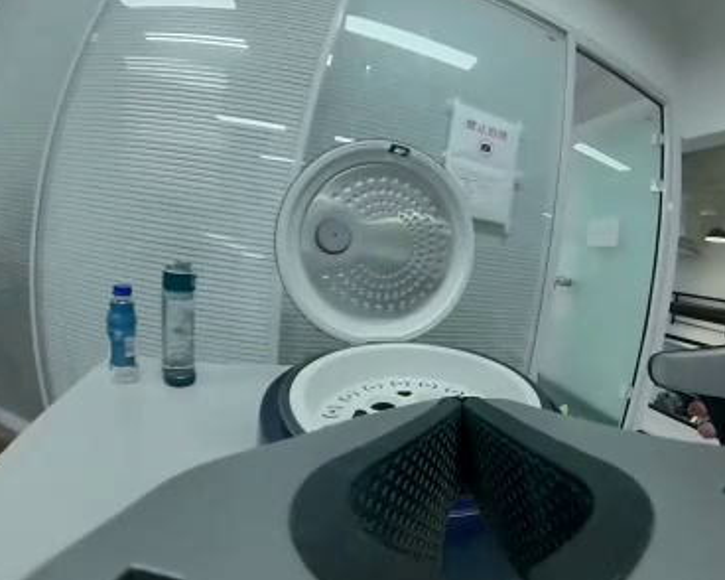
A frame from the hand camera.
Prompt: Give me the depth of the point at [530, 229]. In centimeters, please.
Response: 113.0 centimeters

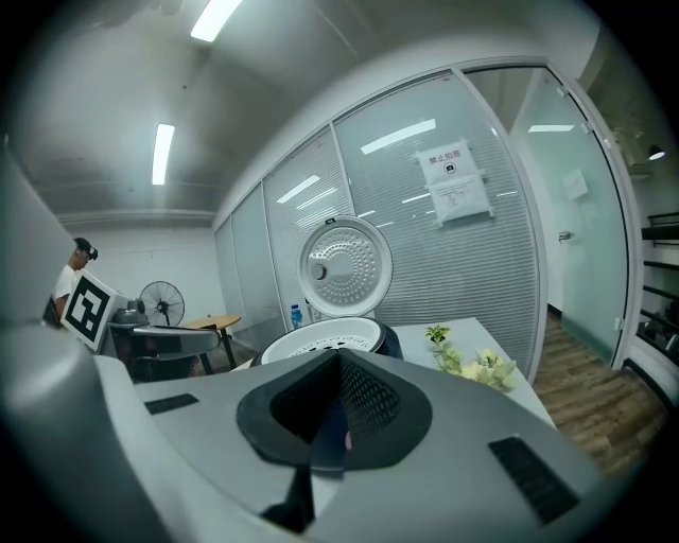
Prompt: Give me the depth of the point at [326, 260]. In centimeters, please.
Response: 43.4 centimeters

